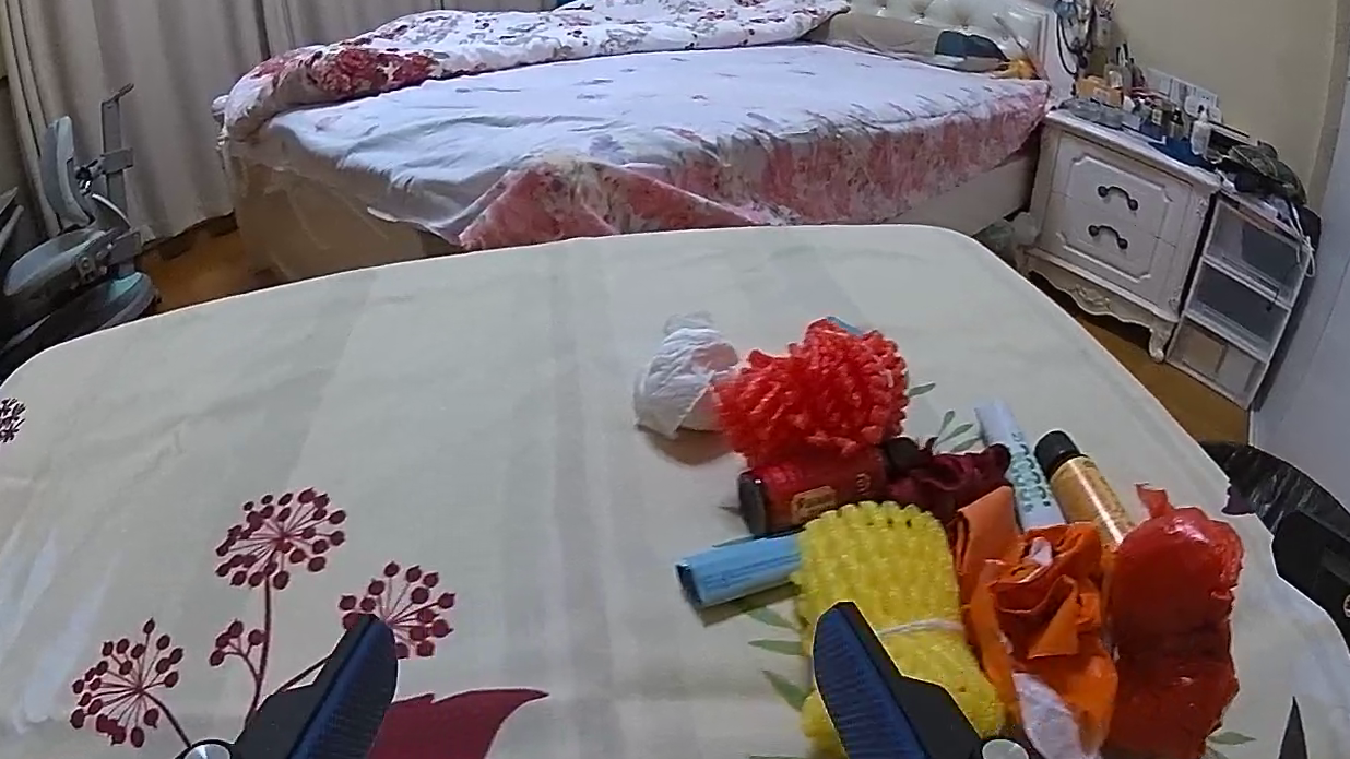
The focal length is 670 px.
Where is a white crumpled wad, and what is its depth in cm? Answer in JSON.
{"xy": [683, 389], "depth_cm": 25.6}
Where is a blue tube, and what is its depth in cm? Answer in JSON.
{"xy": [737, 574], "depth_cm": 20.4}
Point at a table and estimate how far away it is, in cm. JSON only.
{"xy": [486, 394], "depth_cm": 30.2}
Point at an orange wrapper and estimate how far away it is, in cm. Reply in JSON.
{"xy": [1049, 624], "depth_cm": 13.7}
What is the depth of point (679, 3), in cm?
202.6
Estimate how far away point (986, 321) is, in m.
0.34
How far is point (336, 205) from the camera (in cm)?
101.0
